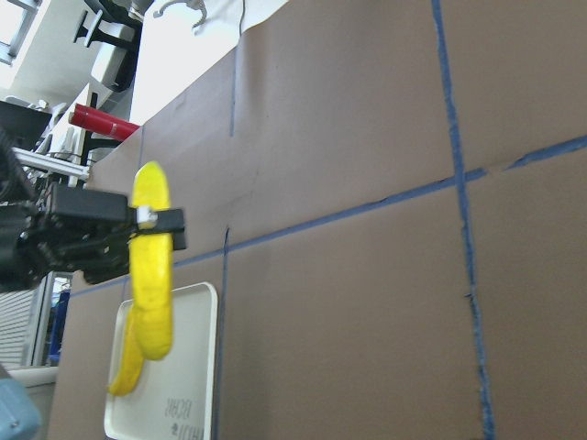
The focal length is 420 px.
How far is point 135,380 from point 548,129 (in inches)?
31.06

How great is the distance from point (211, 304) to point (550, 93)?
20.85 inches

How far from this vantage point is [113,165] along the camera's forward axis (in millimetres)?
1210

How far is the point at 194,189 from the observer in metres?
0.814

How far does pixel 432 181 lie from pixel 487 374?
18.9 centimetres

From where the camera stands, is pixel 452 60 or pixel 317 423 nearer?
pixel 452 60

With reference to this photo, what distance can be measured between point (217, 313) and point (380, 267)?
1.032ft

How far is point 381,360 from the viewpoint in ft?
1.440

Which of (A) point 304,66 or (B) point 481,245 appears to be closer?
(B) point 481,245

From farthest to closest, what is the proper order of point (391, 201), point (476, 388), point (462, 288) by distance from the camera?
point (391, 201)
point (462, 288)
point (476, 388)

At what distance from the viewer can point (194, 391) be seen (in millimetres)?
669

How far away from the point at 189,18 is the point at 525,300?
1250mm

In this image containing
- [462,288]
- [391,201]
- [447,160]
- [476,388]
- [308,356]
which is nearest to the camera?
[476,388]

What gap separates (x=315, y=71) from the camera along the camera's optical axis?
61.8 cm

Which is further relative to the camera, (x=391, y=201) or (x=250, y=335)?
(x=250, y=335)

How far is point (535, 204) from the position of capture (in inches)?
14.19

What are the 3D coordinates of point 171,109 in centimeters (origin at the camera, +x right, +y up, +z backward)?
(-28.3, 25.2, -97.9)

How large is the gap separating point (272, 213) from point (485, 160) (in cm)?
31.0

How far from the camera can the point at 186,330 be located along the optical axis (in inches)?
28.59

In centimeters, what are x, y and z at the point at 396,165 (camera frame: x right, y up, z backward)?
(11.5, 6.0, -47.6)

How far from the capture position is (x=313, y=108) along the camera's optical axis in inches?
23.78

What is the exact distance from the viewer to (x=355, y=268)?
0.488m

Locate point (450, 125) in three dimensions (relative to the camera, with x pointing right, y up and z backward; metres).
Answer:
(0.160, 0.096, -0.436)
